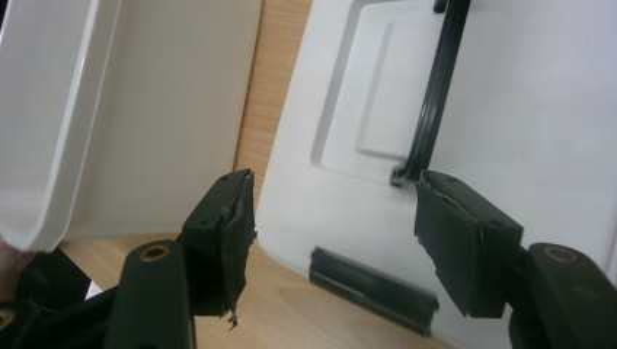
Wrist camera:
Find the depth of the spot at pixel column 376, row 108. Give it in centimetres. 18.7 centimetres.
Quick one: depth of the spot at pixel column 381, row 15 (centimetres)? 19.7 centimetres.
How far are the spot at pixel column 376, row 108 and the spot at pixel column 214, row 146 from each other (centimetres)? 12.8 centimetres.
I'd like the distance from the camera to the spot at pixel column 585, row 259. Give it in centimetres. 6.4 centimetres.
